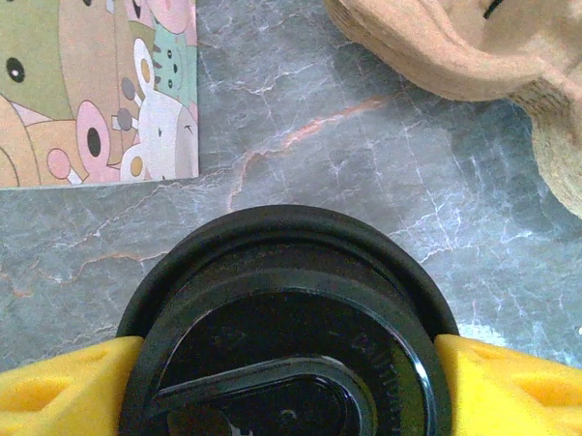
<question>Checking: how far is point (474, 343) from my camera right now?</question>
<answer>About 0.084 meters</answer>
<question>Let me know the depth of point (116, 147).</question>
<answer>About 0.128 meters</answer>
<question>What's the distance to point (229, 262) from the camera position?</question>
<answer>About 0.084 meters</answer>
<question>What's the 3D distance point (74, 367) to point (253, 210)?</question>
<answer>About 0.049 meters</answer>
<question>Straight-line distance, point (474, 343) to point (229, 262)?</question>
<answer>About 0.057 meters</answer>
